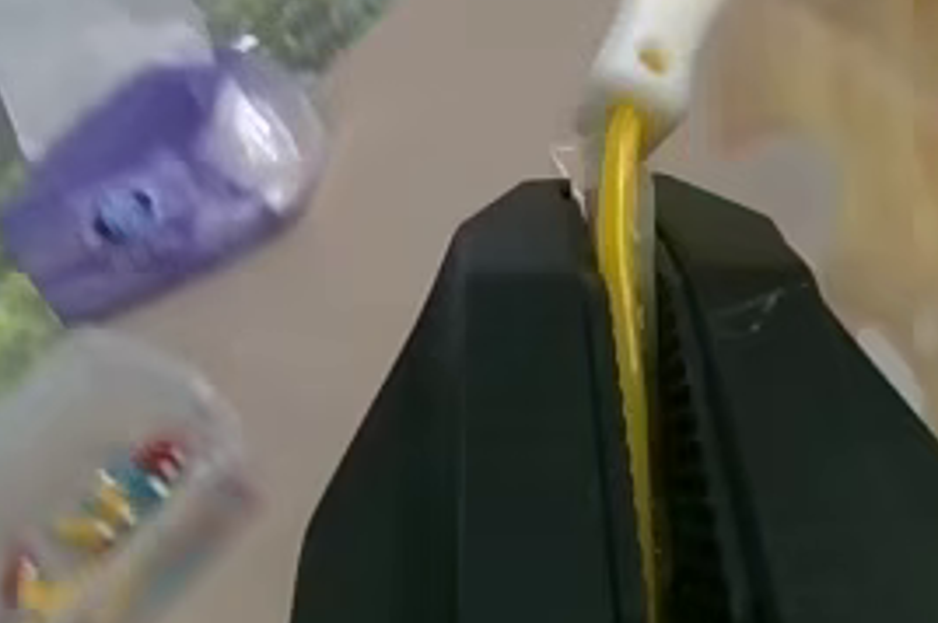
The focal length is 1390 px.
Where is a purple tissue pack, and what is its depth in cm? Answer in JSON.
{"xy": [197, 159], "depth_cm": 57.0}
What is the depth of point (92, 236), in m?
0.56
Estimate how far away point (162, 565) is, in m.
0.38
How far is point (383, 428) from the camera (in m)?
0.07
